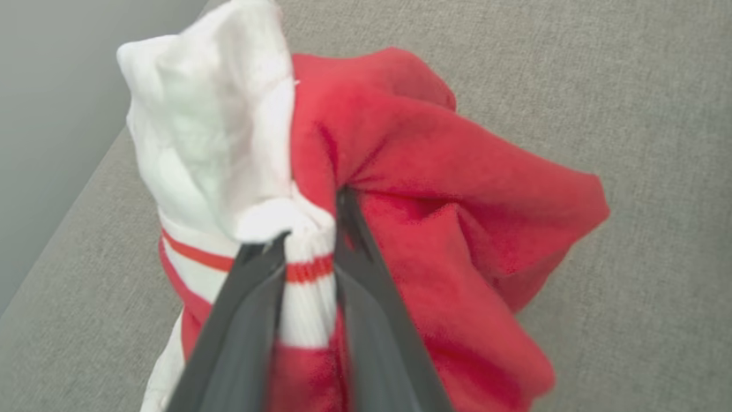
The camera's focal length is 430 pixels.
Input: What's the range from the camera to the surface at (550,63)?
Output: Approx. 24.7 centimetres
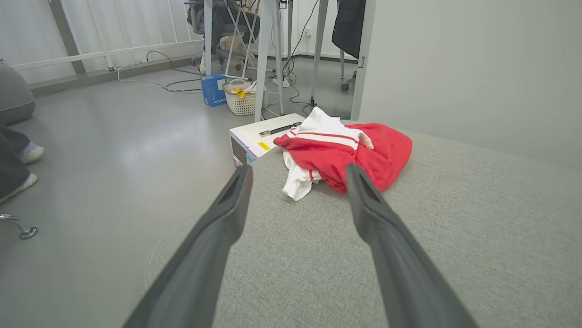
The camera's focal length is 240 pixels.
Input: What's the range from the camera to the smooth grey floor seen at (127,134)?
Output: Approx. 117.1 centimetres
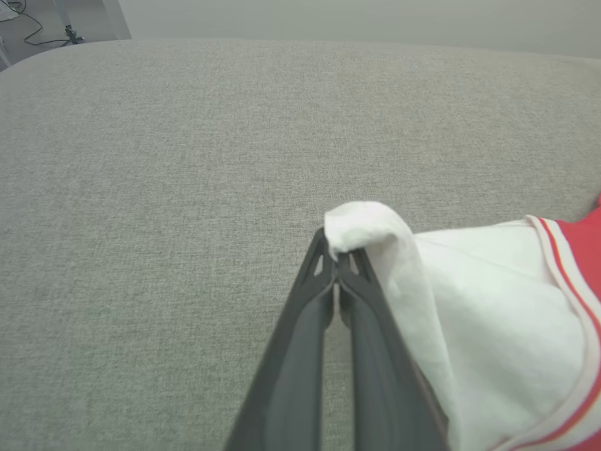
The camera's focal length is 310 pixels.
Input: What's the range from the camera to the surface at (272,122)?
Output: Approx. 22.4 centimetres
